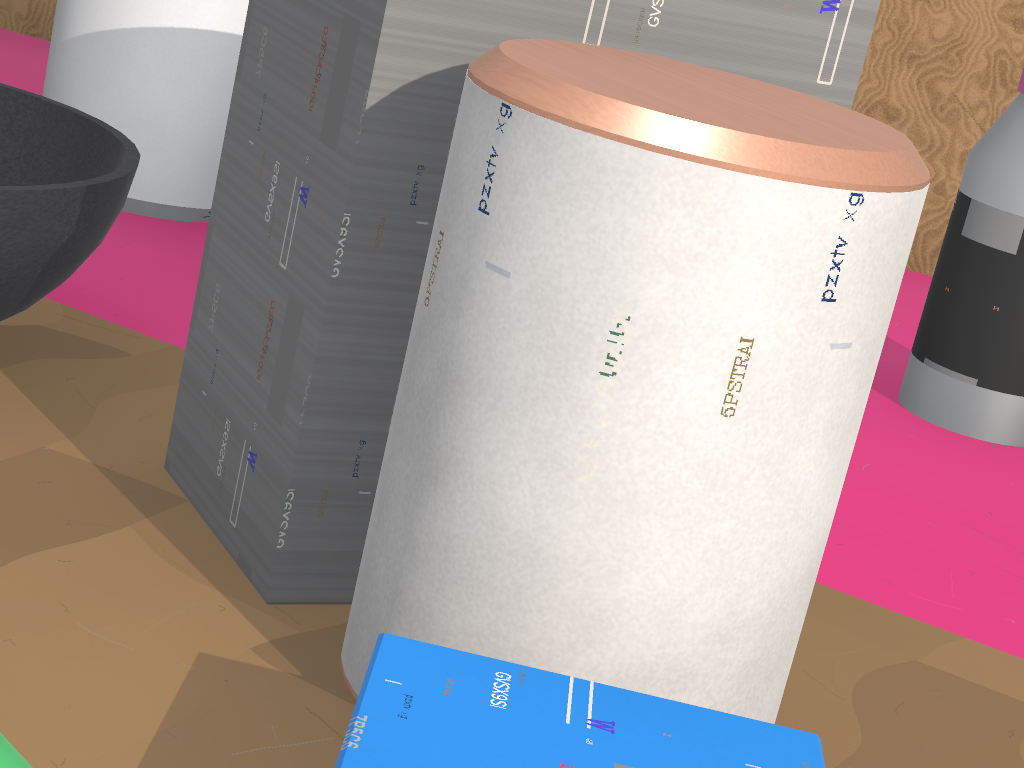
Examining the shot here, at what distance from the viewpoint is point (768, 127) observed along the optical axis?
0.968 ft

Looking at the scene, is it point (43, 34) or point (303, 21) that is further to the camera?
point (43, 34)

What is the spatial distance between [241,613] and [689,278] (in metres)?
0.117

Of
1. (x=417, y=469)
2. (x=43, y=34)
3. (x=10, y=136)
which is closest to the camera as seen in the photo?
(x=417, y=469)

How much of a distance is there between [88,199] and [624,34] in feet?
0.451

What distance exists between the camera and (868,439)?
55.5cm

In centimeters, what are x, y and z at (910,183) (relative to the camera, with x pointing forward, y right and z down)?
(29.9, 5.9, -3.0)

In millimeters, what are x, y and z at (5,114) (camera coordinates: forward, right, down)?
(509, -127, -68)

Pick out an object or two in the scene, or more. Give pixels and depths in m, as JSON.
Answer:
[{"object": "can", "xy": [635, 373], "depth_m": 0.291}]

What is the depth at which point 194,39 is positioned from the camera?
59.2cm

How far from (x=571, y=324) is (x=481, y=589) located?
0.044m

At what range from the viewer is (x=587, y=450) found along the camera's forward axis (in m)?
0.295

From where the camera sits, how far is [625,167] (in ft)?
0.933

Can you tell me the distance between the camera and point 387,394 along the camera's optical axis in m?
0.360

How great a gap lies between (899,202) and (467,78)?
68mm

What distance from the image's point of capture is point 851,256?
0.294 meters

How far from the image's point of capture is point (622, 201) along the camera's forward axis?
0.286m

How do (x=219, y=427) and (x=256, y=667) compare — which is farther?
(x=219, y=427)
